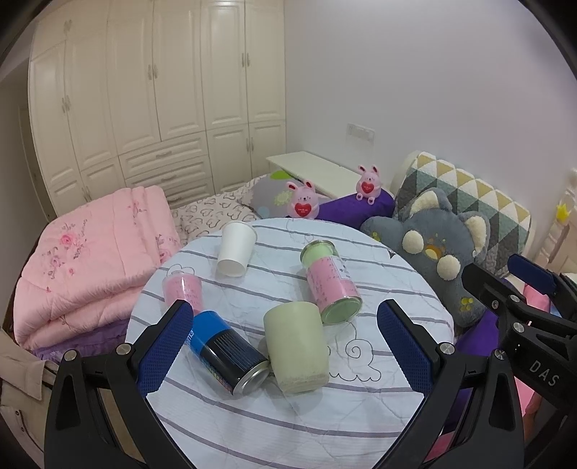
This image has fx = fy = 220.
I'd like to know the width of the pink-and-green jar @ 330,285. 6.4 centimeters
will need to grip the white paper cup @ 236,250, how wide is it 6.1 centimeters
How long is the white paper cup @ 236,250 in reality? 10.4 centimeters
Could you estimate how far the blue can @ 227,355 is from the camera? 22.5 centimeters
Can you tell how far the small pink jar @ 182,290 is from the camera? 30.3 centimeters
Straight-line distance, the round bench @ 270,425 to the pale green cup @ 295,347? 11.1 centimeters
